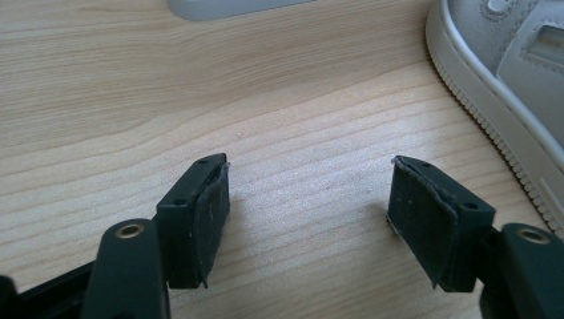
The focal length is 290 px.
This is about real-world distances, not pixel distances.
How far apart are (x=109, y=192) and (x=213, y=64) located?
77mm

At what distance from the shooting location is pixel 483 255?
0.205ft

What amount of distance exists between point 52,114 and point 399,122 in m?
0.156

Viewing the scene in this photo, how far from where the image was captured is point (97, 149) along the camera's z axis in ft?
0.396

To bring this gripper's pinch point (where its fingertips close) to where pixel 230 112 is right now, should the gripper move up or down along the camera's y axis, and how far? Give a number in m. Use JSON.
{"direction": "up", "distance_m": 0.029}

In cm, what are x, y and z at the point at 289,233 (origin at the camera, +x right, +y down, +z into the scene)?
(0.3, 2.6, 10.3)

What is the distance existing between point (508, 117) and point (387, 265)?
0.241ft

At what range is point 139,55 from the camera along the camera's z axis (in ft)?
0.491

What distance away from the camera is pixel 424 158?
0.391 ft

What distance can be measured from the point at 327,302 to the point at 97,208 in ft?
0.294

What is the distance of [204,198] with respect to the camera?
72mm

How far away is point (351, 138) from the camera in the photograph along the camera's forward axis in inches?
4.88

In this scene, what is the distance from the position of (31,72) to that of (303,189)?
0.485 ft

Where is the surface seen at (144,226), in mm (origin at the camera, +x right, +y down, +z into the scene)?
(-31, 15, 64)

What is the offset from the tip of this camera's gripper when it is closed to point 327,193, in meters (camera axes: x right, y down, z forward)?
(0.008, 0.005, -0.002)

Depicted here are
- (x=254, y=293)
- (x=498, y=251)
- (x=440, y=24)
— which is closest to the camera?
(x=498, y=251)

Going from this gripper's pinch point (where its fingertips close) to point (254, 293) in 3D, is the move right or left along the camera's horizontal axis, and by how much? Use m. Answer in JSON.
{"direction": "left", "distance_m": 0.018}

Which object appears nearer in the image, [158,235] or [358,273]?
[158,235]

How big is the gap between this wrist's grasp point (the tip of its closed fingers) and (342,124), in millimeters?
32

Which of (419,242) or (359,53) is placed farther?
(359,53)

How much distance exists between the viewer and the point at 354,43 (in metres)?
0.155

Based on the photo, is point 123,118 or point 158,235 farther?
point 123,118

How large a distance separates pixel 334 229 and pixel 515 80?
86mm

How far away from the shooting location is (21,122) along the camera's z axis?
0.127m

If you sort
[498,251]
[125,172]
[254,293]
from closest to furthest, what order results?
[498,251] → [254,293] → [125,172]

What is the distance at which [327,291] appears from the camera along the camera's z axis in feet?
0.308

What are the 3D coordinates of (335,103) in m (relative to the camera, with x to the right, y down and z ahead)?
(0.025, -0.026, 0.134)
